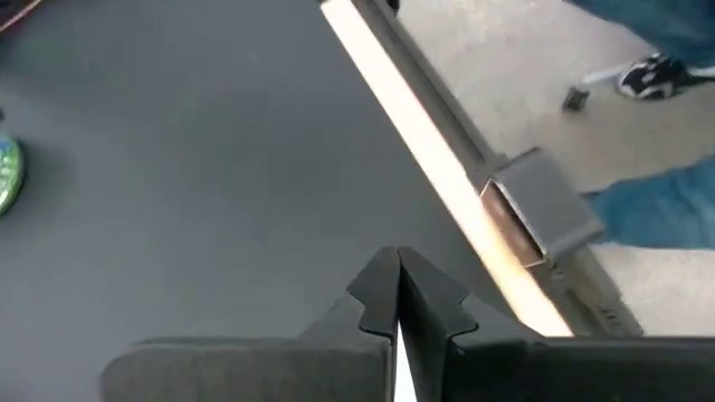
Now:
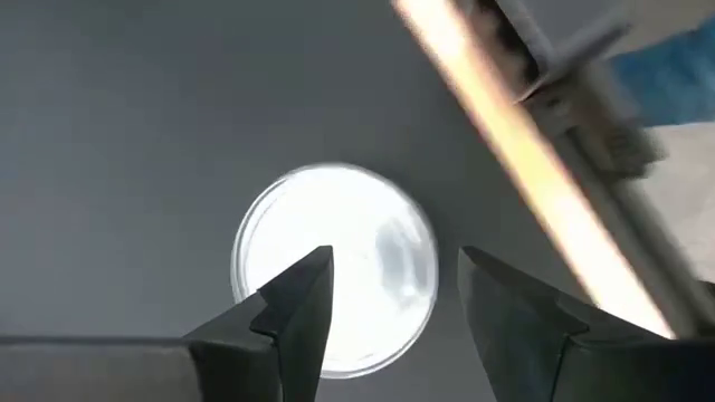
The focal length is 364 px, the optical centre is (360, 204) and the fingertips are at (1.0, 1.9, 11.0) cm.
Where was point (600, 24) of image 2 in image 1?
[581, 233]
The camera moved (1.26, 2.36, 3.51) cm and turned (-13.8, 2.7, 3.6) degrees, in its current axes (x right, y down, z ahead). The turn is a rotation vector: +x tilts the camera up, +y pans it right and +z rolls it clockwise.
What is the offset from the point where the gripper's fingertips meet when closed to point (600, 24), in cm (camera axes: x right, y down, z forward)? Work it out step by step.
Same point in image 1: (581, 233)
Lens distortion: small
Without the rotation = (581, 233) rotated by (13.8, -2.7, -3.6) degrees = (560, 132)
Shift in y = 132 − 24 = 108 px
Pixels from centre = 132 − 204 = -72 px
Depth = (focal length × move down − pixels from centre × move ahead) / shift = (364 × 2.36 − (-72) × 3.51) / 108 = (859.04 − (-252.72)) / 108 = 1111.76 / 108 = 10.3 cm
Right of the camera ≈ 6.9 cm
Down from the camera ≈ -5.2 cm
From the fingertips = (right, down, depth) − fingertips = (6.9, -5.2, 10.3) − (1.0, 1.9, 11.0) = (5.9, -7.1, -0.7) cm
If I closed now, would that point be between the fingertips? no
